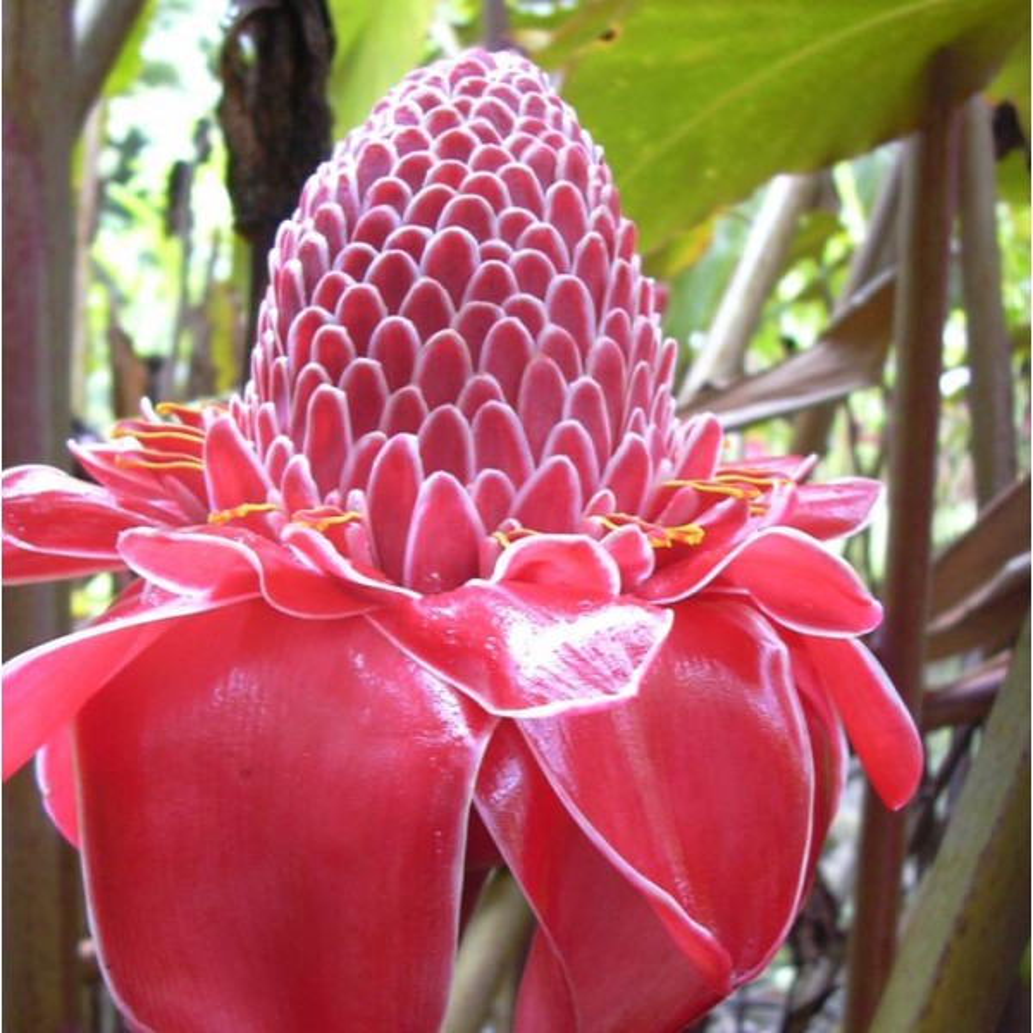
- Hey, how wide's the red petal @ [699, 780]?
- The red petal @ [699, 780] measures 3.7 centimeters across.
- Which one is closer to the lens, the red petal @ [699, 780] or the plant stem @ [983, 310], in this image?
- Between the red petal @ [699, 780] and the plant stem @ [983, 310], the lens is nearest to the red petal.
